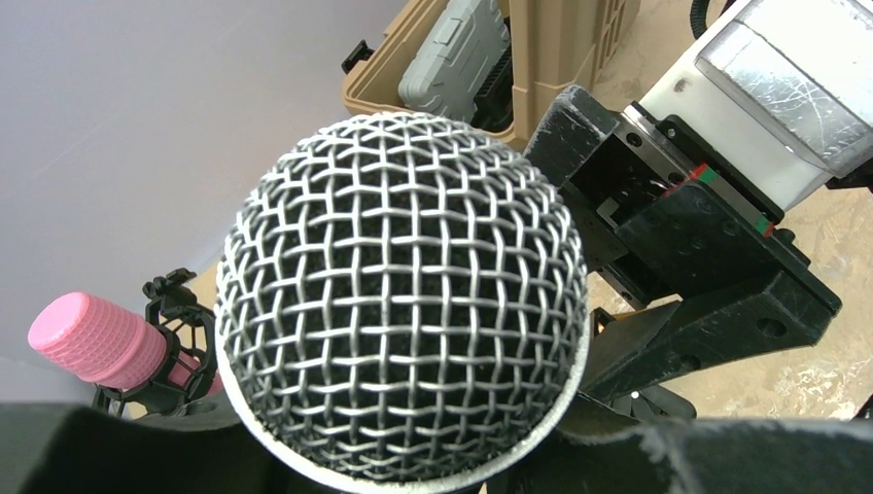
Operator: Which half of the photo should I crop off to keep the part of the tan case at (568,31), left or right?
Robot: left
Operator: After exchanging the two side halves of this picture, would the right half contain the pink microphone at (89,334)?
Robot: yes
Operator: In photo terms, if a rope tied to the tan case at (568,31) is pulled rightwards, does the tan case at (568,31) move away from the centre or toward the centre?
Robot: away from the centre
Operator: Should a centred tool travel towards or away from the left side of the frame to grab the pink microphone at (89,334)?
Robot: towards
